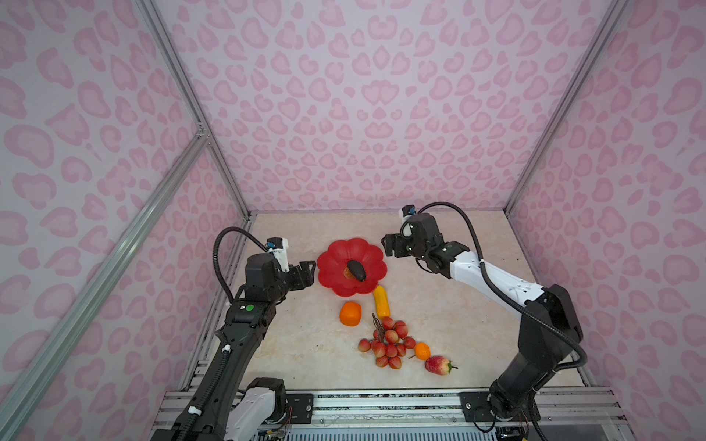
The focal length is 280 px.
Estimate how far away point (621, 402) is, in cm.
74.9
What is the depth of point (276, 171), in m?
1.110
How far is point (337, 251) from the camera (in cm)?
107.4
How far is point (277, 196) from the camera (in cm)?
121.0
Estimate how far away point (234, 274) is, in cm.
105.6
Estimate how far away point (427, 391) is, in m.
0.781
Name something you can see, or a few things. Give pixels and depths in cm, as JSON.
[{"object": "left aluminium frame post", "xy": [203, 126], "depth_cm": 92.2}]
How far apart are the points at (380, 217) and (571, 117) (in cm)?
74.5
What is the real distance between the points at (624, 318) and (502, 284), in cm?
50.9
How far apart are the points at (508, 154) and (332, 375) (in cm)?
100.4
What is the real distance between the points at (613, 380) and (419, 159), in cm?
90.7
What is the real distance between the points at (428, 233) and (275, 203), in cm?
81.1
